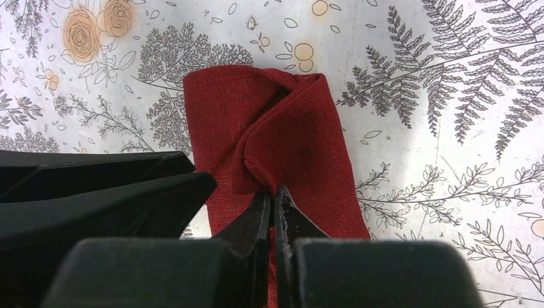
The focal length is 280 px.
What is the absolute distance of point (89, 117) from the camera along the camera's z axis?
0.225 meters

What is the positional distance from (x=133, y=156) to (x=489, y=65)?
0.566 ft

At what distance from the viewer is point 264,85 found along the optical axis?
14.8cm

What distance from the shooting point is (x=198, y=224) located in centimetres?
20.6

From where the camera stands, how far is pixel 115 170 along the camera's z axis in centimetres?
12.2

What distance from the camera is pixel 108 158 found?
4.80 inches

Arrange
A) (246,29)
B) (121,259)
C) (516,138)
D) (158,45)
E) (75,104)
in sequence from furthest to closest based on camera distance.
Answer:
(75,104), (158,45), (246,29), (516,138), (121,259)

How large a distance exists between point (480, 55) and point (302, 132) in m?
0.091

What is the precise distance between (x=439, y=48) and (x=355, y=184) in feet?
0.267

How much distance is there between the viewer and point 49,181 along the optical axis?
0.344 feet

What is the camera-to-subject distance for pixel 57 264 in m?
0.089

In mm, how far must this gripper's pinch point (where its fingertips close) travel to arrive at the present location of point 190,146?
79

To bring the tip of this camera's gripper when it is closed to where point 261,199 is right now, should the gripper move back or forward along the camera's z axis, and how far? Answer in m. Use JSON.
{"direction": "back", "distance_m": 0.031}

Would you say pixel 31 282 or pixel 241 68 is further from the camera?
pixel 241 68

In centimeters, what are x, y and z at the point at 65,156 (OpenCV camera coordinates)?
(-8.7, 0.0, 11.5)

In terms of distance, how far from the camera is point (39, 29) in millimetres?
227

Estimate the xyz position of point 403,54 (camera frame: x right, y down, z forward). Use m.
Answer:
(0.066, -0.052, 0.140)

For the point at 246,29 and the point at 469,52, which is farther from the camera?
the point at 246,29

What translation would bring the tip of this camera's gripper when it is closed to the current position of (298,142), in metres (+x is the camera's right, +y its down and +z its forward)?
(0.013, -0.026, -0.010)

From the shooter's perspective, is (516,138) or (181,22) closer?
(516,138)

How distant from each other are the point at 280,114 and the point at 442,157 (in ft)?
0.285

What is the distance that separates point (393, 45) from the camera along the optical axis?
141 mm

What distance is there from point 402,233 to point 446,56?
0.096m

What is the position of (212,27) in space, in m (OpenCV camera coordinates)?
(-0.039, -0.081, 0.174)

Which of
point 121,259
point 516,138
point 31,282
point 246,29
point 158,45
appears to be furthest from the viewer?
point 158,45

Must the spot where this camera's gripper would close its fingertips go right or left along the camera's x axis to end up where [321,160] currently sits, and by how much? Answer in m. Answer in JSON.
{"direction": "right", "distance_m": 0.025}

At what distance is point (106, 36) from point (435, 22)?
217 mm
